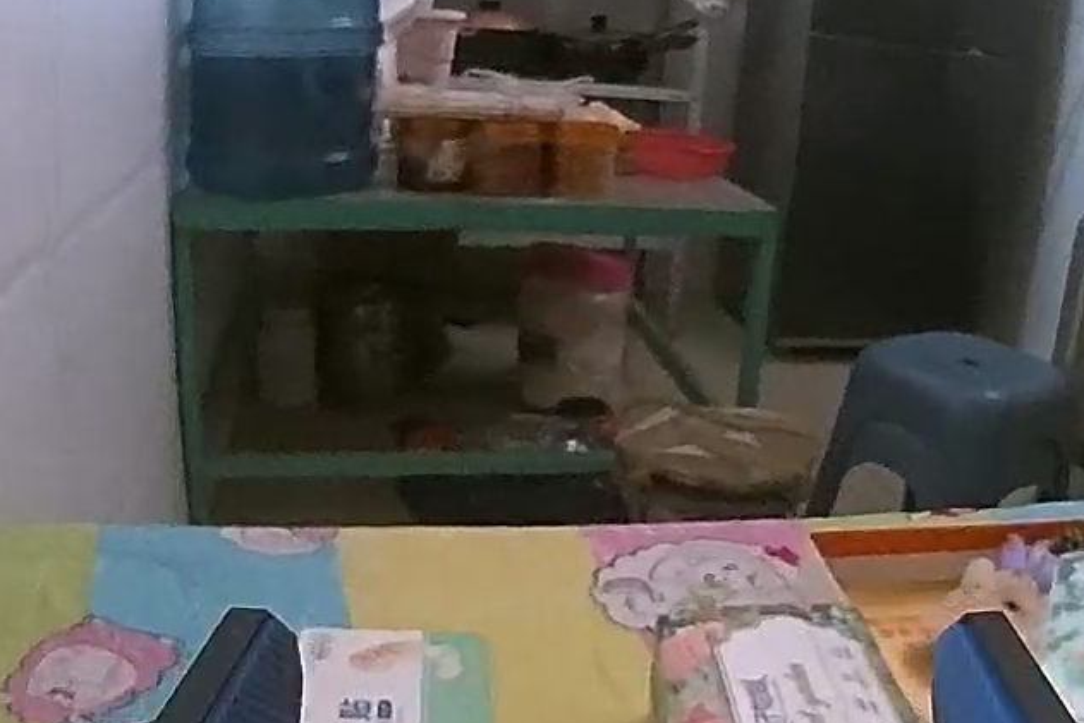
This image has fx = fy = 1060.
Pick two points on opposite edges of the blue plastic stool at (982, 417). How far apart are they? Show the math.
Real size ≈ 32.9 cm
Edges: (836, 425), (1073, 413)
Size in the image = √((1073 - 836)² + (425 - 413)²) = 237 px
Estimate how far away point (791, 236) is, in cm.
248.2
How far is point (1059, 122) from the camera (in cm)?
253.4
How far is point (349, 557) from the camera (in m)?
0.53
